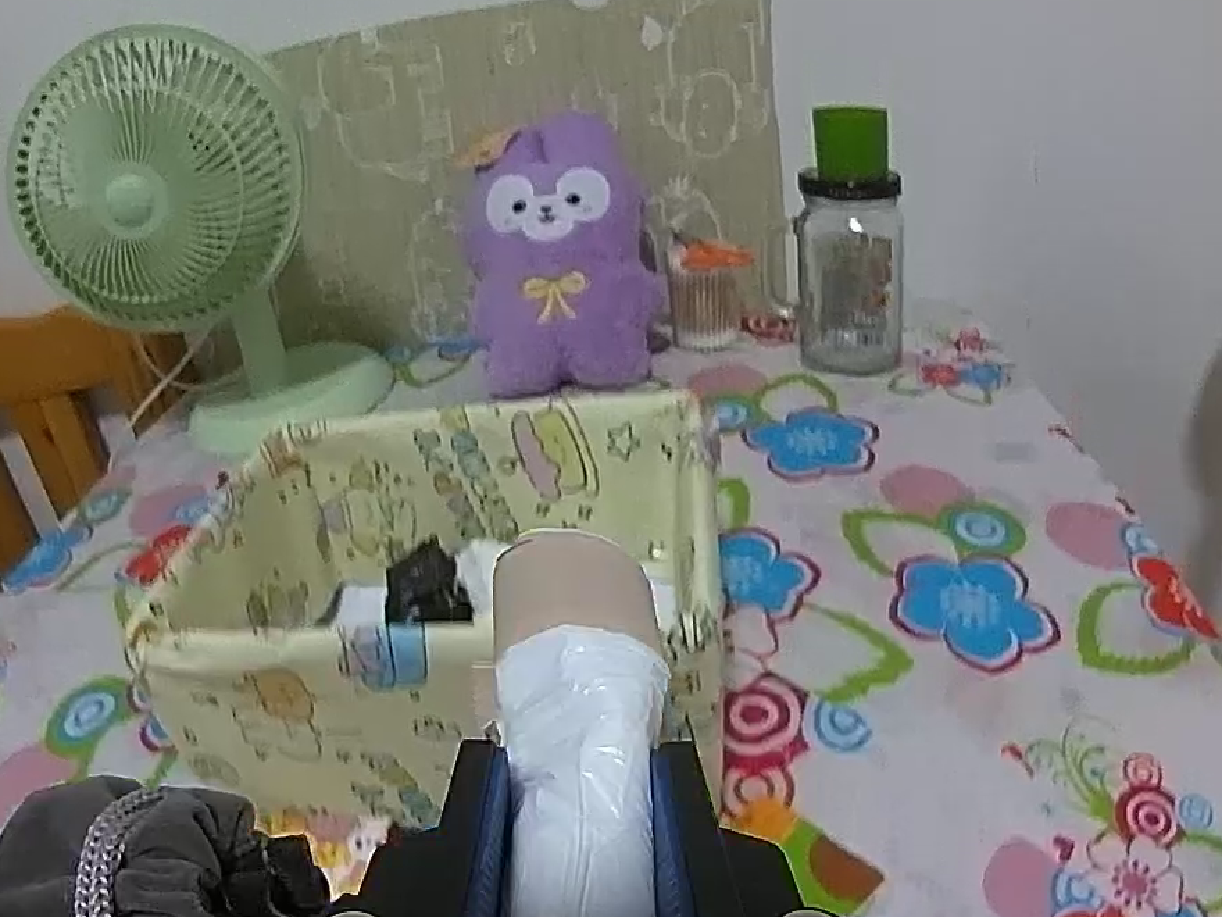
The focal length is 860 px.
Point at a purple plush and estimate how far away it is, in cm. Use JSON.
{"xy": [568, 300], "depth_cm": 57.2}
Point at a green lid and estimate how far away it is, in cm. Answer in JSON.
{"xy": [846, 131], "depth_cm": 49.0}
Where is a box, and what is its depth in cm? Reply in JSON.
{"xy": [283, 707], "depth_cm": 26.1}
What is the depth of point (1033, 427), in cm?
48.6
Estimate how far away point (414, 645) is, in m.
0.24
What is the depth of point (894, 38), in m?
0.56
